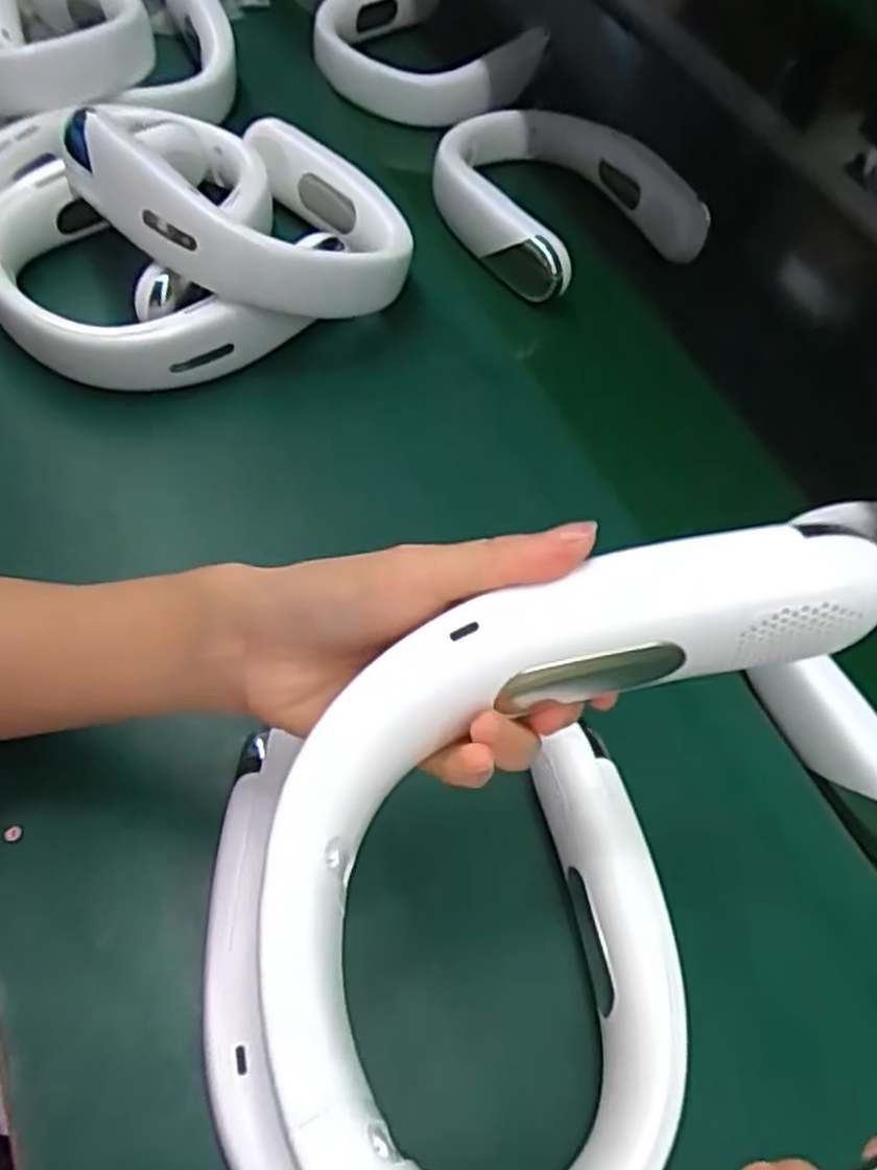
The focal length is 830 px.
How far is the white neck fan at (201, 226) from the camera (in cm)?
54.6
